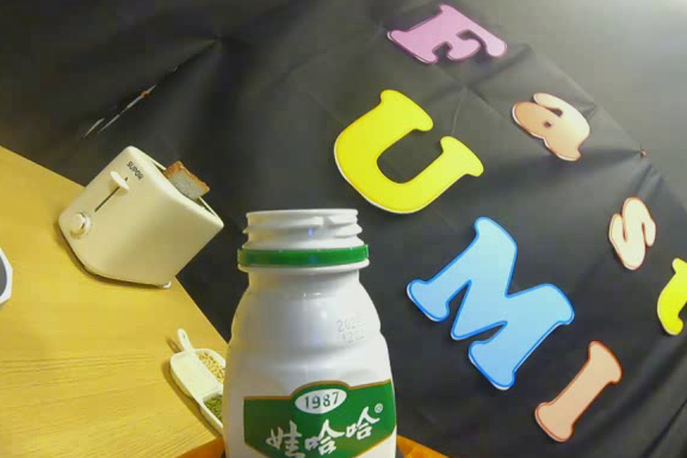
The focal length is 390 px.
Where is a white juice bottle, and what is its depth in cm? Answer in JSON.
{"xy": [310, 418], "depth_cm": 9.9}
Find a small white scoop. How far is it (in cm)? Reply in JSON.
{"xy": [198, 364], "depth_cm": 51.8}
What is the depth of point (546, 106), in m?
0.908
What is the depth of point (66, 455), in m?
0.230
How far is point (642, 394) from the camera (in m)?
0.742
